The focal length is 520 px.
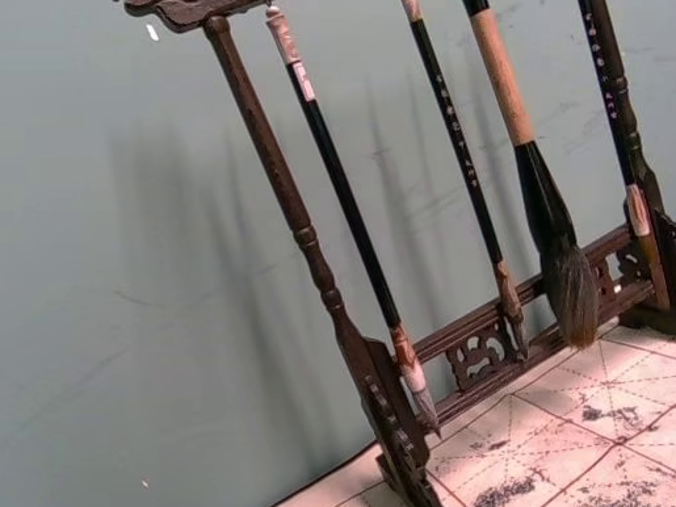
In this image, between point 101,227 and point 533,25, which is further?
point 533,25

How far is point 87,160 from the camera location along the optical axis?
1.073 feet

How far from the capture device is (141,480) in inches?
13.71

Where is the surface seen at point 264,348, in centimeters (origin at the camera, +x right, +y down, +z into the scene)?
(-5.4, 7.0, 37.7)

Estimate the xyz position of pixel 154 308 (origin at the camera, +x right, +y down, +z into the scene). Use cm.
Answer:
(-12.5, 3.7, 34.7)

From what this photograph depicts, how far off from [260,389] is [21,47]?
27.4 centimetres

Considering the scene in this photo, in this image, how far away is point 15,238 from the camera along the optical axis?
31.3 cm

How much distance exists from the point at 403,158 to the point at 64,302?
264 millimetres

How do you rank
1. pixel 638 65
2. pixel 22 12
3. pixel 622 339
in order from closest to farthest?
pixel 22 12 → pixel 622 339 → pixel 638 65

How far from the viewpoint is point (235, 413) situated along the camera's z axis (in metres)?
0.372

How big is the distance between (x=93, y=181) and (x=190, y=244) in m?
0.074

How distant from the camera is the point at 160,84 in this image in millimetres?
341

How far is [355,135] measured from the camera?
394 mm

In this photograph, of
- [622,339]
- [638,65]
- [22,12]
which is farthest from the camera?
[638,65]

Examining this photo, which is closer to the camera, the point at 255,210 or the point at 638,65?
the point at 255,210

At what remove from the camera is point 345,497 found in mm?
367

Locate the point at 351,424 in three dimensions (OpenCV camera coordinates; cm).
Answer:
(1.0, 13.7, 41.4)

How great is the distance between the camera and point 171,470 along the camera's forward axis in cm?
35.6

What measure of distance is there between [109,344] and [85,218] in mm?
84

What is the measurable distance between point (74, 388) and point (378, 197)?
253 millimetres

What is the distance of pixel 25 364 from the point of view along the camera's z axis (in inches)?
12.54

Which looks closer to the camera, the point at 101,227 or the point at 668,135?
the point at 101,227

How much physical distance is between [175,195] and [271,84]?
102 millimetres
